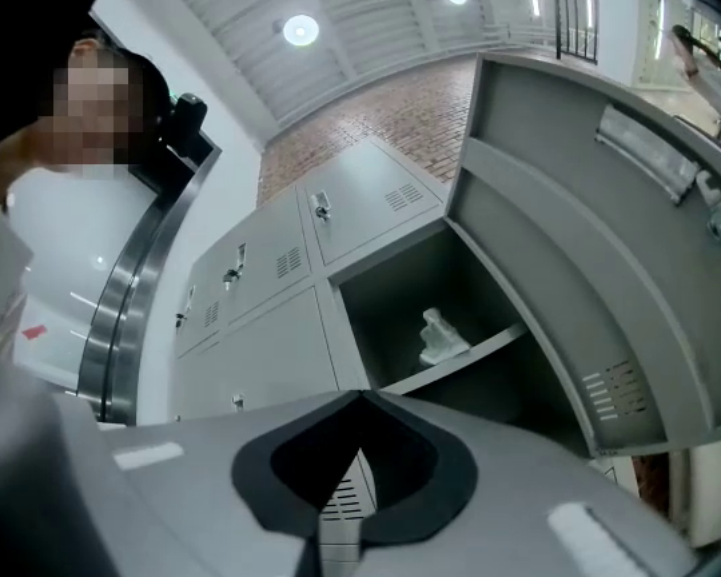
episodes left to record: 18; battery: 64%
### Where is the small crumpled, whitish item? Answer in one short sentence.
It is in the open compartment, on its bottom shelf.

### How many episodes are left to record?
18 episodes

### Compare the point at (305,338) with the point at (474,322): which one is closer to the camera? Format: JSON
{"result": "point at (305,338)"}

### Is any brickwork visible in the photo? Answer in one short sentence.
Yes, there is brickwork visible behind the grey metal cabinets.

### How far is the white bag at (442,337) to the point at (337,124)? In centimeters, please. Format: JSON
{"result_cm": 247.6}

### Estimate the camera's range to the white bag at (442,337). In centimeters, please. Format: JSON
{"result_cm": 29.2}

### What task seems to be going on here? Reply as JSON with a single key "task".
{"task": "putting an item into a locker or taking it out"}

